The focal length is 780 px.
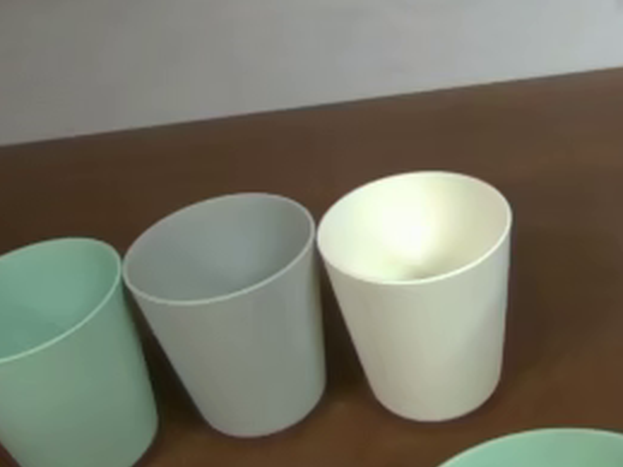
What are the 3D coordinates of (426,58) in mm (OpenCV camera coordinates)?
(91, -137, 603)

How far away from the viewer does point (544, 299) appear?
1.247ft

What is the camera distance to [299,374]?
0.323 meters

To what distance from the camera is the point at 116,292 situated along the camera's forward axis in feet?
0.995

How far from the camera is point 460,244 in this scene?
0.342m

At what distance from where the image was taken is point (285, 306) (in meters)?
0.299

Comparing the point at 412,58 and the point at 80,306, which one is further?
the point at 412,58

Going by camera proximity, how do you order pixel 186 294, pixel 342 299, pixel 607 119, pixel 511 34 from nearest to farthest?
pixel 342 299, pixel 186 294, pixel 607 119, pixel 511 34

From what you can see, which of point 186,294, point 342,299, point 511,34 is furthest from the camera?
point 511,34

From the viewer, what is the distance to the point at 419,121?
0.574 metres

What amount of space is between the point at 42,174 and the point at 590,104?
1.372 ft

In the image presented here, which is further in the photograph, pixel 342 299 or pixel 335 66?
pixel 335 66

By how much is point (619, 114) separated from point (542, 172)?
0.309ft

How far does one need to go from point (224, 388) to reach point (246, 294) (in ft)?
0.168

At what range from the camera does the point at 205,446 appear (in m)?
0.346

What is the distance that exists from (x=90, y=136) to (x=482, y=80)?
0.330m

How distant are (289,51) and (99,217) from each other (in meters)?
0.195

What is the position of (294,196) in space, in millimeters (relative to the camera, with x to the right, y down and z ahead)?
(-10, -25, 519)

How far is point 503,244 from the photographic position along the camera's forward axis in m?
0.283

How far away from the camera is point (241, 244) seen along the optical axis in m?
0.357

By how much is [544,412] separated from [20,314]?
0.227 metres

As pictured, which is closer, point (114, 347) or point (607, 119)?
point (114, 347)

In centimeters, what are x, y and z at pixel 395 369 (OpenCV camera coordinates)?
(3.4, 5.3, 30.7)
